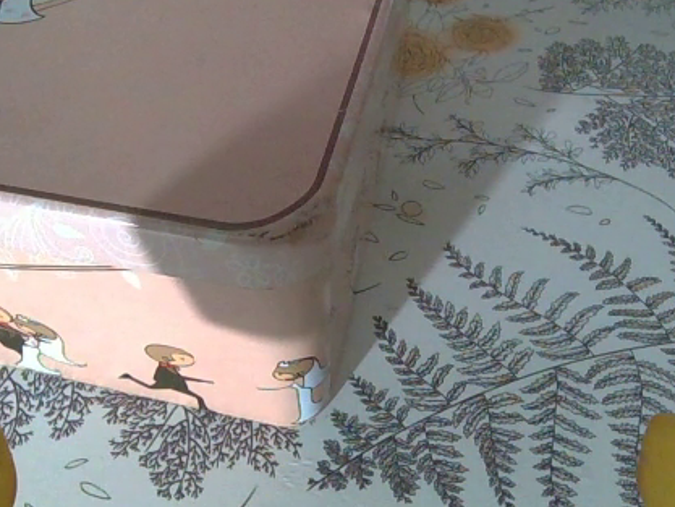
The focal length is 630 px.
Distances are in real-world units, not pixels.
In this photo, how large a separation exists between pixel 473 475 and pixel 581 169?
0.126m

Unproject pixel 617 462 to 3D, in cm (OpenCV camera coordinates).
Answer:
(7.4, 5.5, 17.1)

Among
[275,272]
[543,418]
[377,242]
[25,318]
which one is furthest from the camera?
[377,242]

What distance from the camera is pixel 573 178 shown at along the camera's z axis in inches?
9.24

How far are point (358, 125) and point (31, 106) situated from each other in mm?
69

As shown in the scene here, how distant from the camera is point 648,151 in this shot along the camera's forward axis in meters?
0.244

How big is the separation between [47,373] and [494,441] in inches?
5.07

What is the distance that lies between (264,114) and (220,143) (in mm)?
12

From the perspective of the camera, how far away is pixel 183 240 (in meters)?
0.110

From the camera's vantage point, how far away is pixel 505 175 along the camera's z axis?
0.773 ft

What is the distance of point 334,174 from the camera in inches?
4.58

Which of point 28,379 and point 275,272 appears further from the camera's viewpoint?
point 28,379

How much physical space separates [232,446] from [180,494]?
0.018 metres

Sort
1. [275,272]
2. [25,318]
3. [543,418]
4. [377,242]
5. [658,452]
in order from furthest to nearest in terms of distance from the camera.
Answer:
[377,242] → [543,418] → [25,318] → [275,272] → [658,452]

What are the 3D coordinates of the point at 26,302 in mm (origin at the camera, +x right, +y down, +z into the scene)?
(-72, 11, 145)

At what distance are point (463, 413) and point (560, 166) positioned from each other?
109 millimetres

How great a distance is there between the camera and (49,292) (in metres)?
0.138

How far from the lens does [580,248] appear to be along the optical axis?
21.5 centimetres

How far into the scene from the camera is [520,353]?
19.1 cm

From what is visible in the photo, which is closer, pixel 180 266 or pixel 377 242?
pixel 180 266

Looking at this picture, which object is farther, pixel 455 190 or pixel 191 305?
pixel 455 190

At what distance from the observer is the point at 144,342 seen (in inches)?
5.88

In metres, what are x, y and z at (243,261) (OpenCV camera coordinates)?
(-0.017, 0.001, 0.112)
